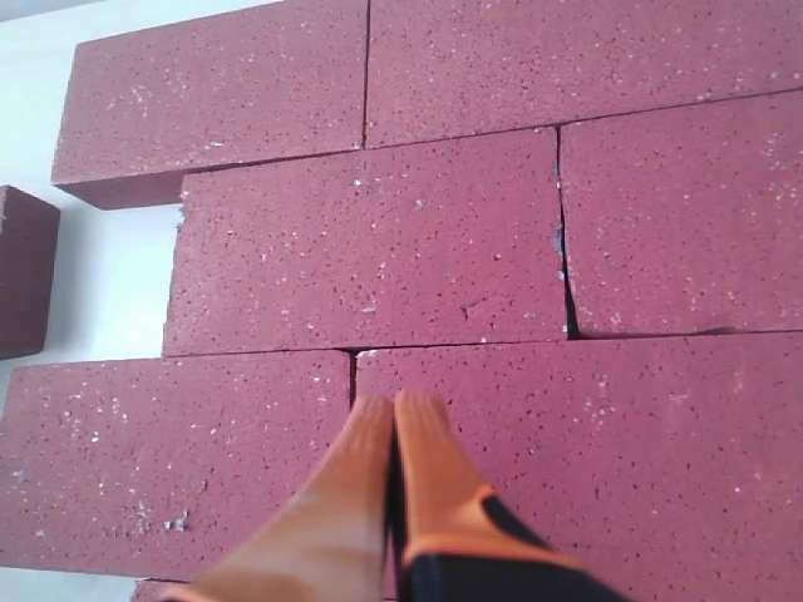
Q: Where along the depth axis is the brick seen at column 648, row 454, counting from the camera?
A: ~280 millimetres
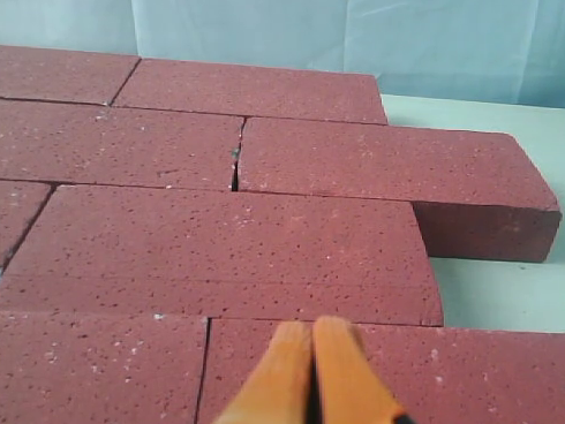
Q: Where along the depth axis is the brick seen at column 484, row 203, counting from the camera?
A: ~405 millimetres
